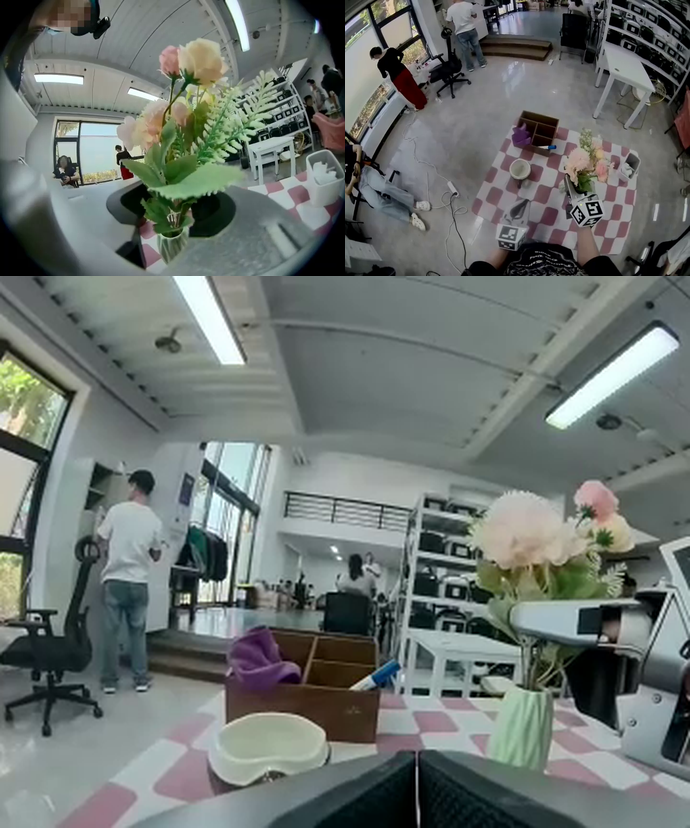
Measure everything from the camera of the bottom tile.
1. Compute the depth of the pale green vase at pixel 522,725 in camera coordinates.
17.0 cm
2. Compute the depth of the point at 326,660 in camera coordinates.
43.2 cm
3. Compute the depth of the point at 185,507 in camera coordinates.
434.8 cm
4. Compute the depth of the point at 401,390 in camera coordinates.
261.7 cm
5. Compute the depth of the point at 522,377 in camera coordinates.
195.3 cm
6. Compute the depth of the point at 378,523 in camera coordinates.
529.2 cm
